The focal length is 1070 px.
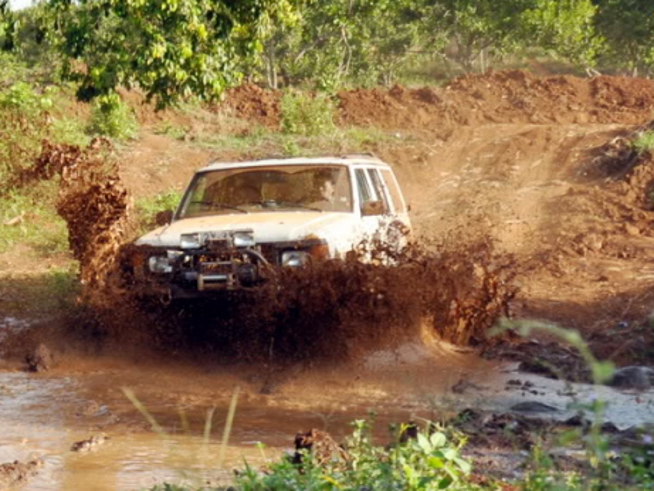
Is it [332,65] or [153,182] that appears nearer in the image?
[153,182]

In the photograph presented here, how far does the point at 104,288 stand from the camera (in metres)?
9.70

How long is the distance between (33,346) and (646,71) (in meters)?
39.2

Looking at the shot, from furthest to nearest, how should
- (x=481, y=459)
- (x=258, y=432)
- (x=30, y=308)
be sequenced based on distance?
(x=30, y=308) → (x=258, y=432) → (x=481, y=459)

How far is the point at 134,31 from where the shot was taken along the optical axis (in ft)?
34.9

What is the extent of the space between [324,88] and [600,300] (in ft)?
53.9

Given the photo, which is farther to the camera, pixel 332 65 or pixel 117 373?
pixel 332 65

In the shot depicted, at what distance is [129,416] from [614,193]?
13.1 metres

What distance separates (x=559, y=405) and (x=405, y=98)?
20497 millimetres

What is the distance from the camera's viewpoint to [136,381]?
9305 mm

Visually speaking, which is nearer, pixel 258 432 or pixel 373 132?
pixel 258 432

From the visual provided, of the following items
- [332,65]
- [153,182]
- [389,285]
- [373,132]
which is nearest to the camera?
[389,285]

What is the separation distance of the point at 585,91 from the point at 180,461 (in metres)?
24.7

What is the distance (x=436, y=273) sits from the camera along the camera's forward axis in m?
9.70

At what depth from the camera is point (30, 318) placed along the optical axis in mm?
12534

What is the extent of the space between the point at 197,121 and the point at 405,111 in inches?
214

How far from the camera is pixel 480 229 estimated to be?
1764 cm

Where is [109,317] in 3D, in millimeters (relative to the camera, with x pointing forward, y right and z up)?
(9955, -2039, -674)

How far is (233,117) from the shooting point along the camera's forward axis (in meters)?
26.6

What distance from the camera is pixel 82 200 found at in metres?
11.1

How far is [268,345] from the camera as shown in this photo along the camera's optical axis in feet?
31.0

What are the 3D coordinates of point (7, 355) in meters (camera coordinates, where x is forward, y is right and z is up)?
(10.73, -3.24, -1.12)

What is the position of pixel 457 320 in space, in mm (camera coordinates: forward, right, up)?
(10547, 1272, -726)
